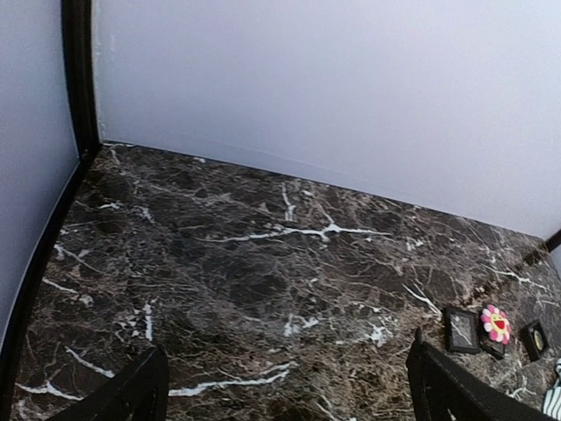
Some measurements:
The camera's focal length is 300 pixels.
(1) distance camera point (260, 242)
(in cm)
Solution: 37 cm
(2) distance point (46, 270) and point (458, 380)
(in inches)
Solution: 14 in
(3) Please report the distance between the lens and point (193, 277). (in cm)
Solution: 32 cm
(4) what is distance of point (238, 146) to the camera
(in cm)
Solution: 43 cm
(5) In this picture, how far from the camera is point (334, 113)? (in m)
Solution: 0.40 m
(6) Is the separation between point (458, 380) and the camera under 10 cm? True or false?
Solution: true
